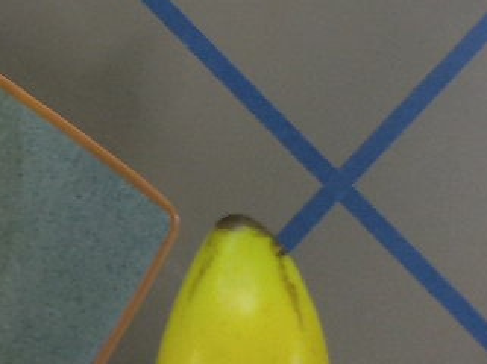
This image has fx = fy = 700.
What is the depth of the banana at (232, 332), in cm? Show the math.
True size ~ 3.3 cm
Edges: (166, 332), (322, 332)
Size in pixels = 322 - 166 = 156 px
Depth = focal length * true size / size in pixels = 700 * 3.3 / 156 = 14.8 cm
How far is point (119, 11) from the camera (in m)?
0.331
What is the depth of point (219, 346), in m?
0.139
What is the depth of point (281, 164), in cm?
32.8
